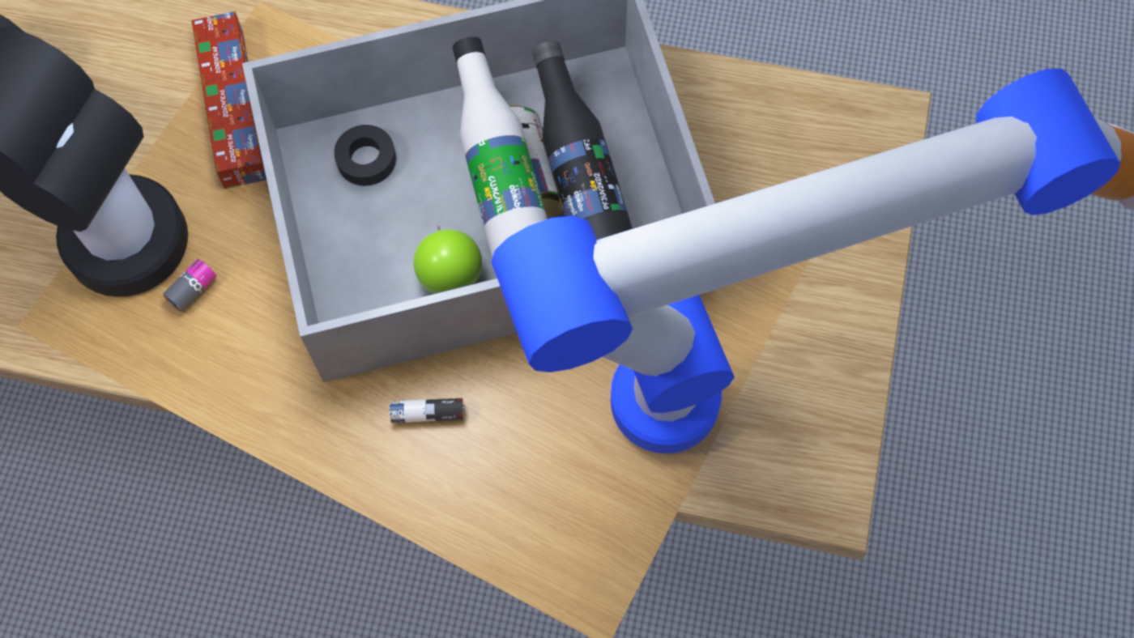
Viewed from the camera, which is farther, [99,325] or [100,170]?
[99,325]

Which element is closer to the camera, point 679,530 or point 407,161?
point 407,161

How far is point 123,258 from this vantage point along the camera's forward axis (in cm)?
138.0

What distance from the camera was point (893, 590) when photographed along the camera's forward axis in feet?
6.52

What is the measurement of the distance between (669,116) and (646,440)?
319 millimetres

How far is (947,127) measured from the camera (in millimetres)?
2280

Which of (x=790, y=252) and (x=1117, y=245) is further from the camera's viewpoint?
(x=1117, y=245)

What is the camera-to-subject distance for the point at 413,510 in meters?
1.31

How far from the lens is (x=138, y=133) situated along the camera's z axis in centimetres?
127.0

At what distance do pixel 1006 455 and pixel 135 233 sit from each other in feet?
4.31

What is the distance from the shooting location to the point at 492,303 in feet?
4.27

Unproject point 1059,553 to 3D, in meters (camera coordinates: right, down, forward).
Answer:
(0.708, 0.338, 2.006)

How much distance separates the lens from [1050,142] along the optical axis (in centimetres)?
107.8

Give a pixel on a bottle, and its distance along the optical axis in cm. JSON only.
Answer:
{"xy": [577, 149], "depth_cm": 134.3}

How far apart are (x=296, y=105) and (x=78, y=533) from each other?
906mm

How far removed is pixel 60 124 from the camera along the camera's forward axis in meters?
1.20

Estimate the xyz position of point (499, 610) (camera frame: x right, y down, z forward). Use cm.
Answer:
(-9.6, 41.6, 198.3)

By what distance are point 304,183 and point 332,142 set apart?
5.5cm
